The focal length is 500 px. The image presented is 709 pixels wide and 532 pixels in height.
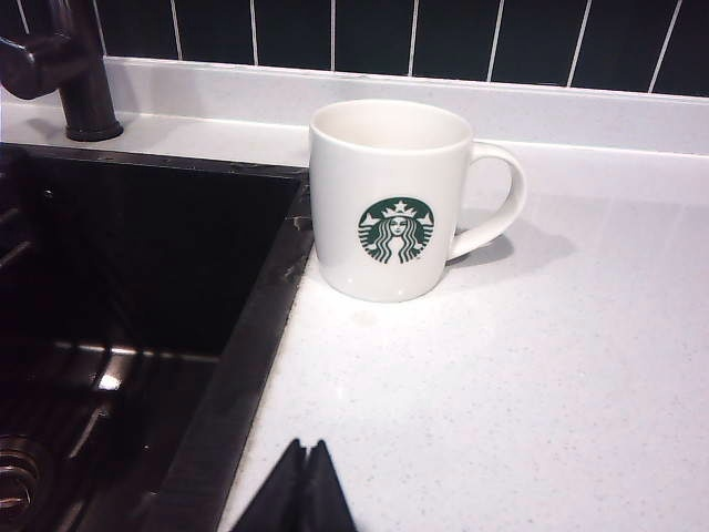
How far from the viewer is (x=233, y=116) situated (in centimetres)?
52.8

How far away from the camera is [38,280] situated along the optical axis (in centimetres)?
47.1

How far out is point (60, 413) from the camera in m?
0.453

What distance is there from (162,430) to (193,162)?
234 millimetres

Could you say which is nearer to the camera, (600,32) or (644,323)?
(644,323)

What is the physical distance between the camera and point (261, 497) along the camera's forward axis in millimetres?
80

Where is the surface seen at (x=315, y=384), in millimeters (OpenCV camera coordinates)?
(-21, 55, 233)

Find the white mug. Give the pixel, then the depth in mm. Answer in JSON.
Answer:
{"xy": [388, 200], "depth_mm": 245}

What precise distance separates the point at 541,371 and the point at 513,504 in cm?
7.5

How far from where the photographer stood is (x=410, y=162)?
9.24 inches

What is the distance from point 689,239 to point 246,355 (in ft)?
1.051

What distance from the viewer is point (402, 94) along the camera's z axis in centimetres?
50.1

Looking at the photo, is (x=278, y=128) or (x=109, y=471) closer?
(x=109, y=471)

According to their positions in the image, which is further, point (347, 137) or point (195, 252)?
point (195, 252)

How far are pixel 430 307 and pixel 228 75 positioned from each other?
1.155 ft

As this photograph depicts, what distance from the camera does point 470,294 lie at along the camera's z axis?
0.296 m

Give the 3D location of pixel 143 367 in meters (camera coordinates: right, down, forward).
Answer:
(-0.215, 0.102, 0.501)

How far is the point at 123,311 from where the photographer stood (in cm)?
49.4
